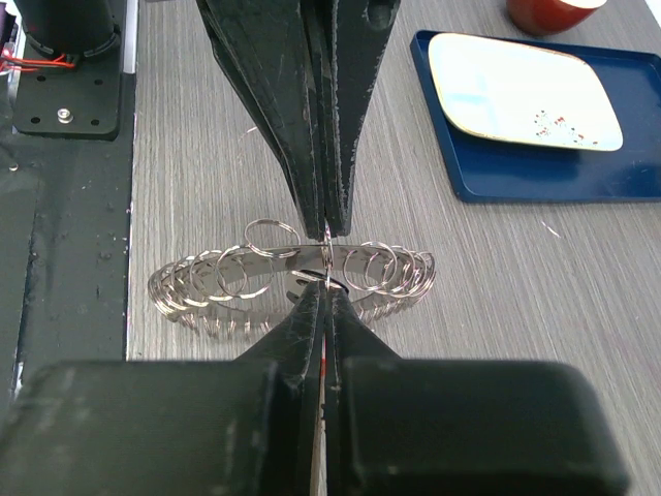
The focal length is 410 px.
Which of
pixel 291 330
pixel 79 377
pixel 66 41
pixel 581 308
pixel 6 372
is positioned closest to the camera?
pixel 79 377

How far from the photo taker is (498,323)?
1.094 ft

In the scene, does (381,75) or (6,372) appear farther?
(381,75)

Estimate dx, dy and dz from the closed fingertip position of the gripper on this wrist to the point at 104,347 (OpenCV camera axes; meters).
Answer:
(-0.144, 0.047, 0.109)

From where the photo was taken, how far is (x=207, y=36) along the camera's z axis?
14.81 inches

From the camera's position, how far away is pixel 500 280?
13.80 inches

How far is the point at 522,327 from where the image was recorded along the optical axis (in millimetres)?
338

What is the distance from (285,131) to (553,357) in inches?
12.73

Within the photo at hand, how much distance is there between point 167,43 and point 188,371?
405 mm

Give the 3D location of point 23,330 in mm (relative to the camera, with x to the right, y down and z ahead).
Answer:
(-194, 52, 251)

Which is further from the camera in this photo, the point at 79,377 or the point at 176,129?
the point at 176,129

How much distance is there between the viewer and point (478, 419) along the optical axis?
31mm

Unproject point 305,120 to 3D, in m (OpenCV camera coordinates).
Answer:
(-0.007, -0.034, 0.107)

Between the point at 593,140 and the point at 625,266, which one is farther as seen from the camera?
the point at 593,140

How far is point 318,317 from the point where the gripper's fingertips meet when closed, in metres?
0.041

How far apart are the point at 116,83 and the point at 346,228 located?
0.288m

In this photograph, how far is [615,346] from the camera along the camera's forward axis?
35.3 cm

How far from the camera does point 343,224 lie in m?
0.139

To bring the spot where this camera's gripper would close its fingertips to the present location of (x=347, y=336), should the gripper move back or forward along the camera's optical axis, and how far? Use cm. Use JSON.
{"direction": "back", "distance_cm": 5.5}

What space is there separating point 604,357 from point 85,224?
43.0 cm

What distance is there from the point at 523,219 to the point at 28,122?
1.383 feet

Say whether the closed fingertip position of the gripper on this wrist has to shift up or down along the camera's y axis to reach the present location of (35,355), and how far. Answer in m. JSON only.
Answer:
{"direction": "down", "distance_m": 0.049}

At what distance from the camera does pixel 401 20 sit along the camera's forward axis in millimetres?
450

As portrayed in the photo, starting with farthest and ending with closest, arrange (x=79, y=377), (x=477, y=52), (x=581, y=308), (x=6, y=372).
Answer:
(x=477, y=52) → (x=581, y=308) → (x=6, y=372) → (x=79, y=377)

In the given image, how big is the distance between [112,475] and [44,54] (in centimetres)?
39.1

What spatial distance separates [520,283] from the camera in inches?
13.93

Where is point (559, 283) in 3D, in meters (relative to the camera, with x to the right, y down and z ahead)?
(0.206, 0.033, 0.364)
